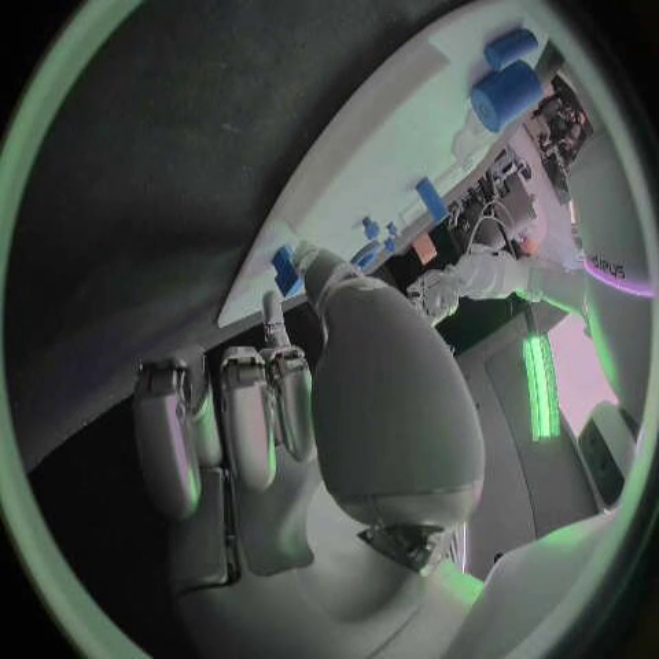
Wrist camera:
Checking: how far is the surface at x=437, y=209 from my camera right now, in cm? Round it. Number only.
14

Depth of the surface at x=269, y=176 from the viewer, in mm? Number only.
76

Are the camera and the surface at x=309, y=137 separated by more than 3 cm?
yes

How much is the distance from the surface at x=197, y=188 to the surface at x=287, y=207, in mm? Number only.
48

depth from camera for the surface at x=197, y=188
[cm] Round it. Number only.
6

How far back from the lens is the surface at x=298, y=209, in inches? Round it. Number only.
4

